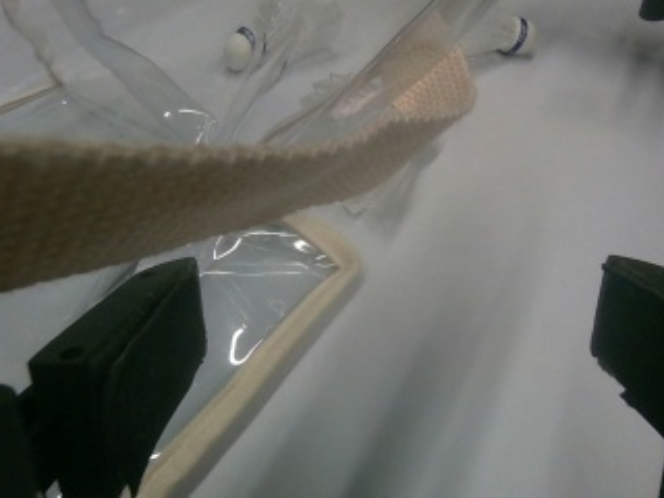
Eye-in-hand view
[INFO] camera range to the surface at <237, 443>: 155 mm
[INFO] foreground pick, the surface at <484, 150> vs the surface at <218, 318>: The surface at <218, 318>
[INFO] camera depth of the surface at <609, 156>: 277 mm
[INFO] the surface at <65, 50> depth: 312 mm
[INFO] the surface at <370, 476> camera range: 151 mm
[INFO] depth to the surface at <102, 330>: 66 mm
